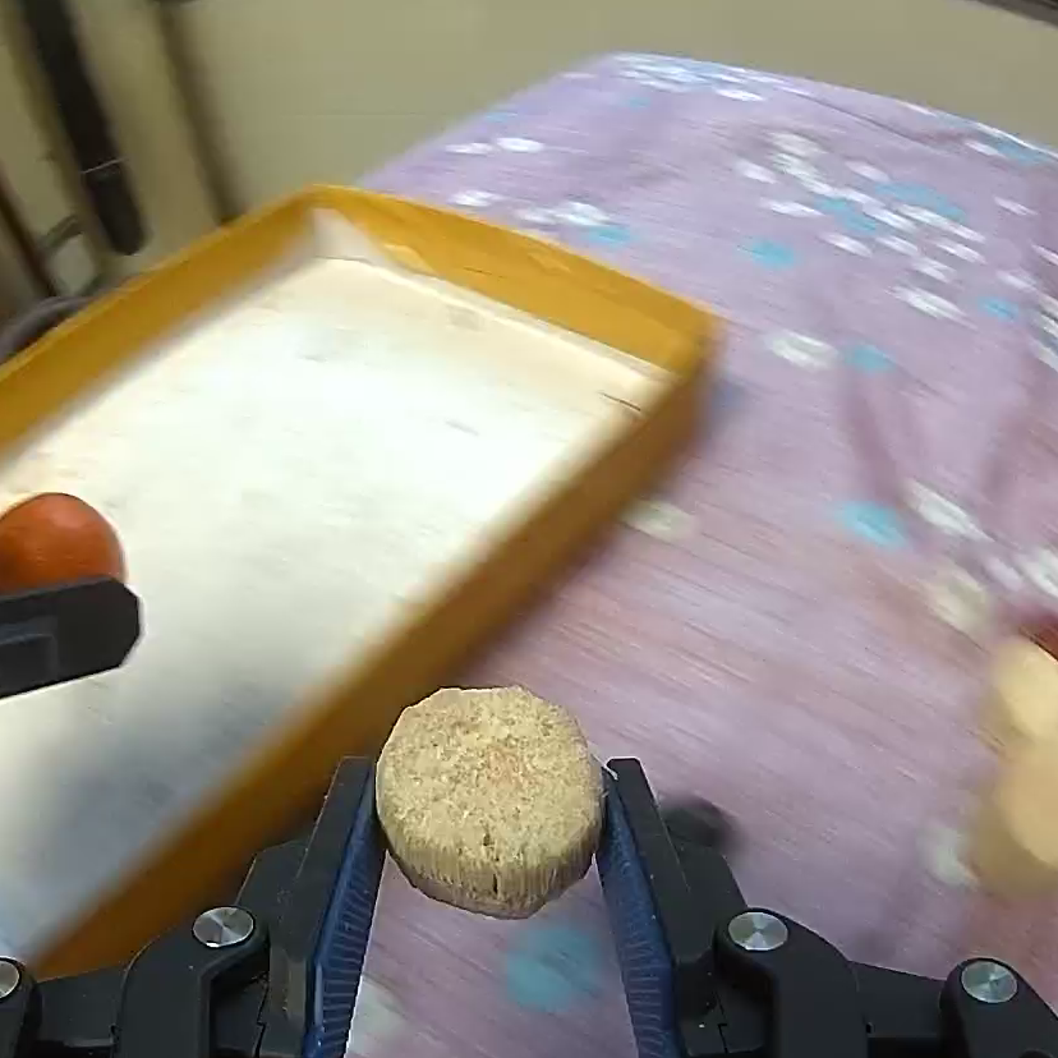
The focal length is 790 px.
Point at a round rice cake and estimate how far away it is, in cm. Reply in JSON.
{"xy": [483, 776], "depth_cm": 10.3}
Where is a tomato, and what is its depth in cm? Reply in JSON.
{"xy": [42, 539], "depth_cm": 14.1}
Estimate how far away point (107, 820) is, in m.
0.201
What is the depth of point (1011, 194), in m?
0.392
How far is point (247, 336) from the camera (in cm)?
34.2
